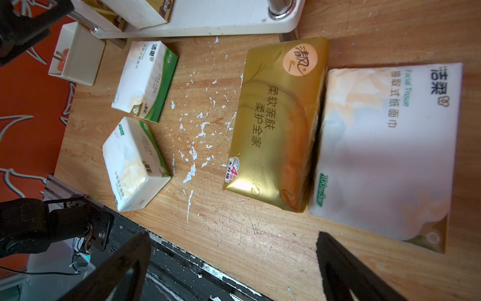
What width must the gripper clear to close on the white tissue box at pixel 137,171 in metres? Approximately 0.099 m.
